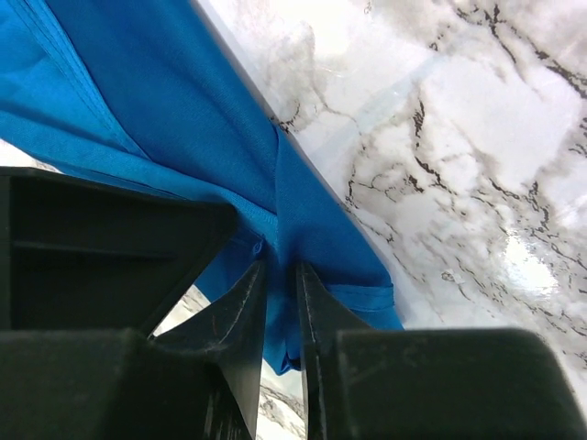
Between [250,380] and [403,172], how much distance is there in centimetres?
7.9

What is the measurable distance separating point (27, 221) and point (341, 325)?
3.69 inches

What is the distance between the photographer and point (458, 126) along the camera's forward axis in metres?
0.105

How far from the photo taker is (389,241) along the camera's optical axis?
134mm

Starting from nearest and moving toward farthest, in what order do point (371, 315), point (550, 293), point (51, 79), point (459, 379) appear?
point (459, 379) → point (550, 293) → point (371, 315) → point (51, 79)

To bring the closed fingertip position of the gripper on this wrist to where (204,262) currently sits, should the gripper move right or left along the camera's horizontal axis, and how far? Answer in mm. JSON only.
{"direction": "left", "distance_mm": 27}

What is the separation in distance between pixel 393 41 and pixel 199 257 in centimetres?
9.5

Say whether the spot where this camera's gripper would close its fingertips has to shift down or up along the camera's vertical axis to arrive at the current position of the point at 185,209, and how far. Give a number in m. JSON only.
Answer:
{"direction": "up", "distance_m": 0.024}

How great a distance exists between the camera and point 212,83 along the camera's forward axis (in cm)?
13.0

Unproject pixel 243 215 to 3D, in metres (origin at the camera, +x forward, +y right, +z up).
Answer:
(0.150, -0.022, 0.003)

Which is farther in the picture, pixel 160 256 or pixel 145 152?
pixel 145 152

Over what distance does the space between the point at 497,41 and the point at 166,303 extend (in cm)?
12.0

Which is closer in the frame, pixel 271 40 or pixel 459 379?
pixel 459 379

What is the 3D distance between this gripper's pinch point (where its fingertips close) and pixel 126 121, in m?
0.096

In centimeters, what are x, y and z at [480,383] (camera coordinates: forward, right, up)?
(3.1, 1.6, -1.4)

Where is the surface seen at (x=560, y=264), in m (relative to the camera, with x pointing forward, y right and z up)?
(0.109, 0.081, -0.013)

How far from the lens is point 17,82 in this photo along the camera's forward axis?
0.603 feet

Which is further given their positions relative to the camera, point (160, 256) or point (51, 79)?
point (51, 79)

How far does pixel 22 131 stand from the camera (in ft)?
0.605

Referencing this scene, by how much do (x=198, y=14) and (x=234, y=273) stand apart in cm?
10.8

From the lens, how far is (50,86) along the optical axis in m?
0.177

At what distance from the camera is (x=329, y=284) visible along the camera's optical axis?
143mm

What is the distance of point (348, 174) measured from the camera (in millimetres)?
129

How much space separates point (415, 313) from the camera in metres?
0.144

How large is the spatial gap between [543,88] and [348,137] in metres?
0.055

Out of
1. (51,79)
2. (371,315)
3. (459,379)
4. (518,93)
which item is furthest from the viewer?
(51,79)

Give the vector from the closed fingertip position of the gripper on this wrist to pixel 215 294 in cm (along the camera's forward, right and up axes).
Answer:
(3.5, -3.5, -1.8)
